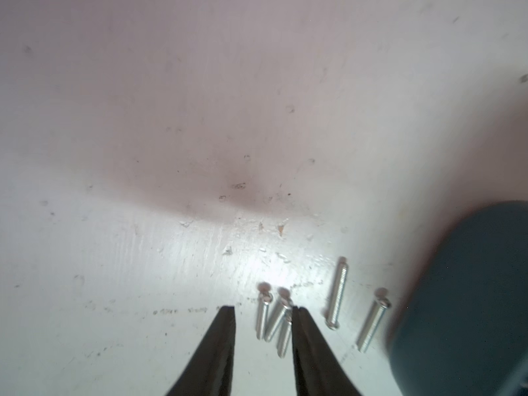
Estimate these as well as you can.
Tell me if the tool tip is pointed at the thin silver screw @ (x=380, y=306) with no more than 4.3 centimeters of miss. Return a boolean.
False
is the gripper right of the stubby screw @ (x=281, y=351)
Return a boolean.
False
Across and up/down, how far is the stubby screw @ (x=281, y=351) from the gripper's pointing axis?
You'd move 0.015 meters right and 0.077 meters down.
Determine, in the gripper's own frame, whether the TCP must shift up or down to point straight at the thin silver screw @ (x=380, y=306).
Go down.
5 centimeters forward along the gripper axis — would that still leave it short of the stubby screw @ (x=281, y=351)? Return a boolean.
False
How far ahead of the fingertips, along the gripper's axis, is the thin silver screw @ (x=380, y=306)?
Around 0.040 meters forward.
